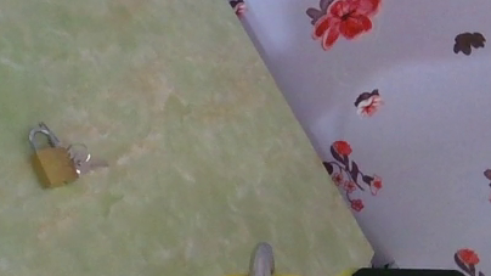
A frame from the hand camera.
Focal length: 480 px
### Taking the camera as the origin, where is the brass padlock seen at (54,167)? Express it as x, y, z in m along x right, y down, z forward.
(-0.132, 0.030, 0.312)

